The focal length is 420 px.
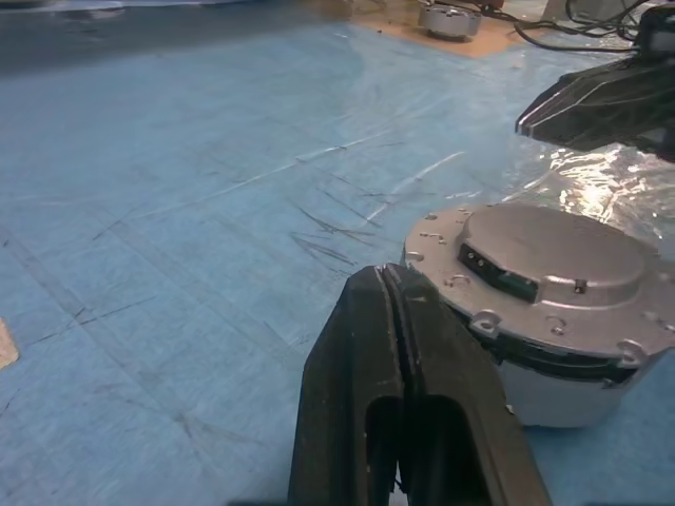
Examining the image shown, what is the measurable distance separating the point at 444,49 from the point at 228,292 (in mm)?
541

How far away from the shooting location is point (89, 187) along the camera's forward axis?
0.231m

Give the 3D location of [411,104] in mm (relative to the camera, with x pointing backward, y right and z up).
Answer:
(-384, 68, 142)

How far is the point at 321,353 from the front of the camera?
0.071 m

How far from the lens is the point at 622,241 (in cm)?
14.0

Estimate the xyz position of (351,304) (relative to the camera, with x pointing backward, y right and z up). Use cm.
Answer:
(-7.9, 0.3, -0.9)

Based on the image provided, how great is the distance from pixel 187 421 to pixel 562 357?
113 mm

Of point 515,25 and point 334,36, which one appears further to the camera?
point 515,25

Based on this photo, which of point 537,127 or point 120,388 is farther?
point 537,127

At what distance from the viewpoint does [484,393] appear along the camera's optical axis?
0.205 feet

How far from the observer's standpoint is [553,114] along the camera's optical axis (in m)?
0.160

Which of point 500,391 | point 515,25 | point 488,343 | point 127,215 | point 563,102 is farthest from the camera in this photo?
point 515,25

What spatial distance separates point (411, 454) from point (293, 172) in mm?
218

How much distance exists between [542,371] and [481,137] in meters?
0.266

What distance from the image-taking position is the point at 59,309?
162mm

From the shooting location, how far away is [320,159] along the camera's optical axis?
28.1 centimetres

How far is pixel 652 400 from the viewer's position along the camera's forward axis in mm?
155

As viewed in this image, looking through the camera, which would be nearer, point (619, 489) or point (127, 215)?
point (619, 489)

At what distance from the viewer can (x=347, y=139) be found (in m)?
0.310

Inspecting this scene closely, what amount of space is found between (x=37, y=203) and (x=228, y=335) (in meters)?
0.142

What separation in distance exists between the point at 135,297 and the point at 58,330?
0.095 feet

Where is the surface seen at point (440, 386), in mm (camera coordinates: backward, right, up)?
(-61, 15, -19)

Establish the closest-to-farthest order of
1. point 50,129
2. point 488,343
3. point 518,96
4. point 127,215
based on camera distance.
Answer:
point 488,343
point 127,215
point 50,129
point 518,96
